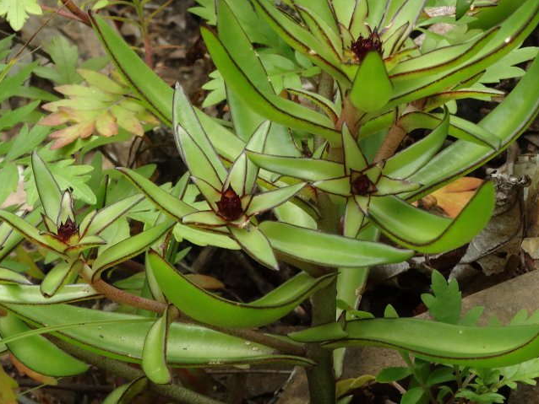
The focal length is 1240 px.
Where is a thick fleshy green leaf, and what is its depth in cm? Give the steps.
Pixel: (133, 336)
Opposite edges: (4, 306), (308, 362)
Size in pixels = sqrt((308 - 4)^2 + (362 - 306)^2) = 309 px
Actual size ≈ 12.0 cm
Depth = focal length * actual size / size in pixels = 1240 * 12.0 / 309 = 48.2 cm
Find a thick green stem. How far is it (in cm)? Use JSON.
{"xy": [170, 389], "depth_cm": 51.2}
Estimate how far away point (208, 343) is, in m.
0.482
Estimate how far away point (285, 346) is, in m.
0.488
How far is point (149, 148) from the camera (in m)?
0.678
